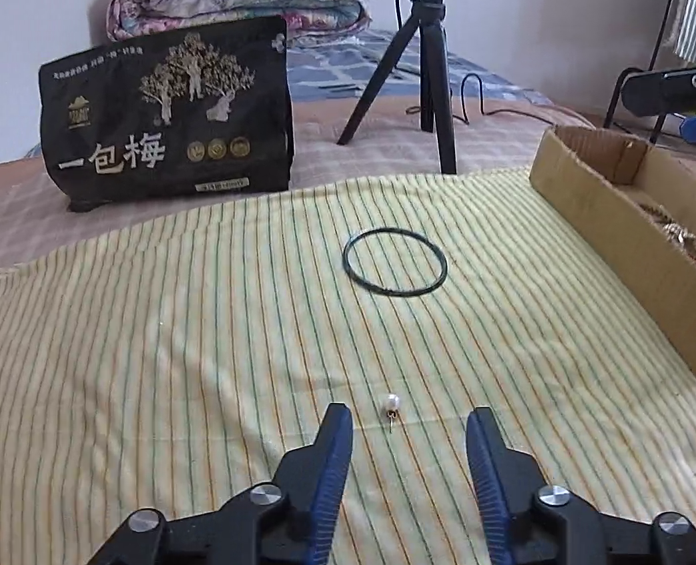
Query: Camera distance of the small pearl earring at (389,403)?
Result: Approximately 185 mm
Query: whats closer to the camera the black snack bag at (165,114) or the cardboard box at (658,265)
Result: The cardboard box
Query: Please compute the straight-line distance between the black snack bag at (165,114) and the striped yellow cloth at (137,360).
Result: Approximately 204 mm
Query: Work out how far the striped yellow cloth at (137,360) is from the camera's viewpoint.
Result: Approximately 204 mm
Query: need distance the small pearl earring at (389,403) to the point at (337,131)
Result: Approximately 352 mm
